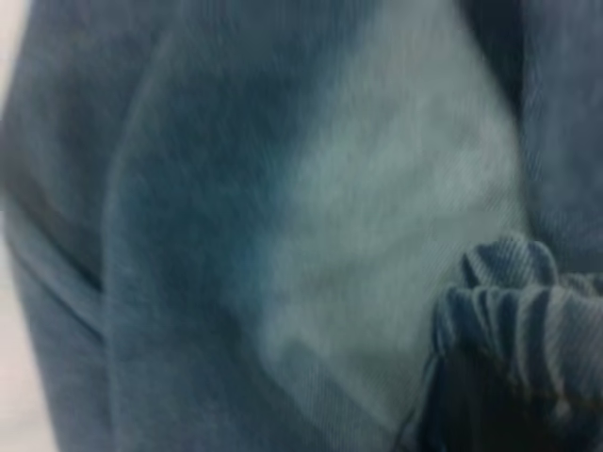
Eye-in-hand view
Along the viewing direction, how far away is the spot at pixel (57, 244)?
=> 198 millimeters
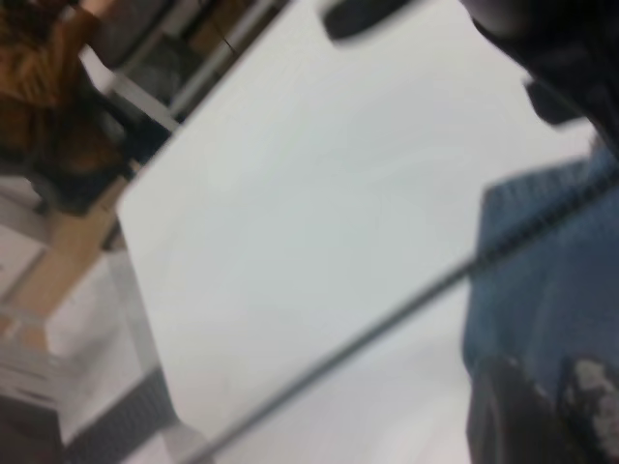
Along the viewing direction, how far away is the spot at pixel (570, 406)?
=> 102 millimeters
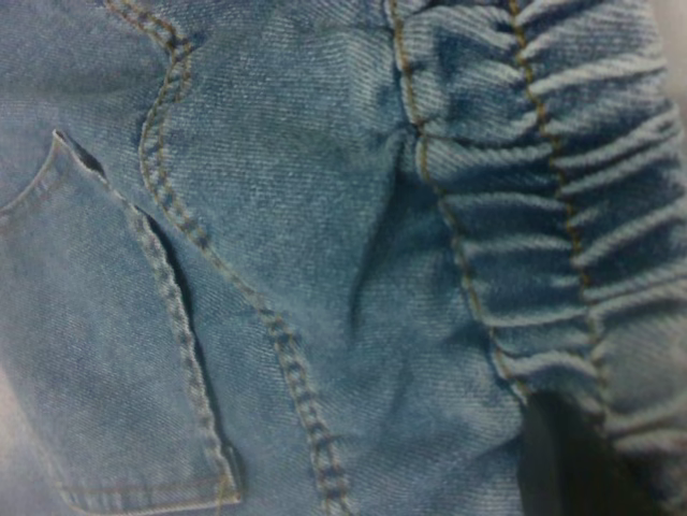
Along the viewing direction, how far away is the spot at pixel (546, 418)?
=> 114 millimeters
